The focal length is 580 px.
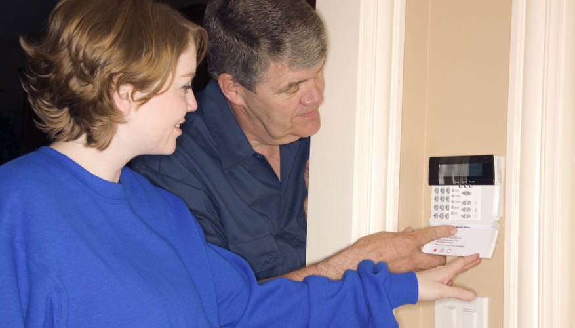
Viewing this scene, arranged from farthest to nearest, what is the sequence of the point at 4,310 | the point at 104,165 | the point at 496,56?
the point at 496,56 > the point at 104,165 > the point at 4,310

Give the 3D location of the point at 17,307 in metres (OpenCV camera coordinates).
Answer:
(-0.36, 0.19, 0.76)

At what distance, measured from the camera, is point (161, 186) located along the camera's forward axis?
4.35 feet

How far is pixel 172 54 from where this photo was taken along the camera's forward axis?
93 cm

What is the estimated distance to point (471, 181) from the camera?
1.11 metres

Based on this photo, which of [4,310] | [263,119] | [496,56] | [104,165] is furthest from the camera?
[263,119]

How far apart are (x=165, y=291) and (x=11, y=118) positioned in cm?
410

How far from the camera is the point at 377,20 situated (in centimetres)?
119

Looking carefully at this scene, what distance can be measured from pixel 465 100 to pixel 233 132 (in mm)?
592

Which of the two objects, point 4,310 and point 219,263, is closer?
point 4,310

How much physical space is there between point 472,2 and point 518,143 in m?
0.30

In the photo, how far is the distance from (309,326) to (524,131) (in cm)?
54

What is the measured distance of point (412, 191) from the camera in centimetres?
121

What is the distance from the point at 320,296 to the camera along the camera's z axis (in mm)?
1096

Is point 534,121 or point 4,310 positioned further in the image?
point 534,121

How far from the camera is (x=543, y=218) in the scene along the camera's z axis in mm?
1023

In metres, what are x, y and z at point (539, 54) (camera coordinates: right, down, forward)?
(0.45, -0.20, 1.04)

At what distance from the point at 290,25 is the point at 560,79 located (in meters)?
0.59

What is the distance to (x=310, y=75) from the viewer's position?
1.31 m

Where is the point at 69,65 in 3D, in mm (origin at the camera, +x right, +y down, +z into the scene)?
(-331, -149, 877)

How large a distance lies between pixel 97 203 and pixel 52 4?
343cm

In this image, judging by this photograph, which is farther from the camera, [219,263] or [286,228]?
[286,228]

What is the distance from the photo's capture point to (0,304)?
2.48 feet
